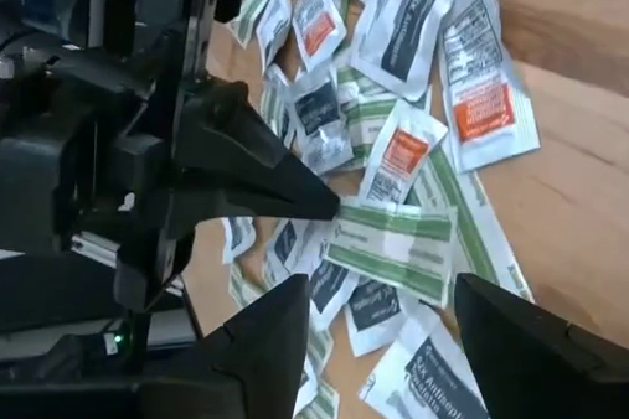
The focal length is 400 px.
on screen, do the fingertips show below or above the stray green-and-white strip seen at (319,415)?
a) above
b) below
a
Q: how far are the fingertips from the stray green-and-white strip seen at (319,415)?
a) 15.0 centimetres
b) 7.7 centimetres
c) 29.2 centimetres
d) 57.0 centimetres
a
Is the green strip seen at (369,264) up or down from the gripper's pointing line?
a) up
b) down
b
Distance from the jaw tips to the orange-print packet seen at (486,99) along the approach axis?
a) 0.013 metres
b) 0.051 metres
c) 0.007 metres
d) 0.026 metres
b
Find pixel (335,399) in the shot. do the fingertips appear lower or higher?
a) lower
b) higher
b
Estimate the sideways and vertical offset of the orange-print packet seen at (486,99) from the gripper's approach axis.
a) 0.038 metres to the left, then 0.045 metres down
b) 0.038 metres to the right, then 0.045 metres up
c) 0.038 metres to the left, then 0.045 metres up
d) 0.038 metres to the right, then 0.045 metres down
b
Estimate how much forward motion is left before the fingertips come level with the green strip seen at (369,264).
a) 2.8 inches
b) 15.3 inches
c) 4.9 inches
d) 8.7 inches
a
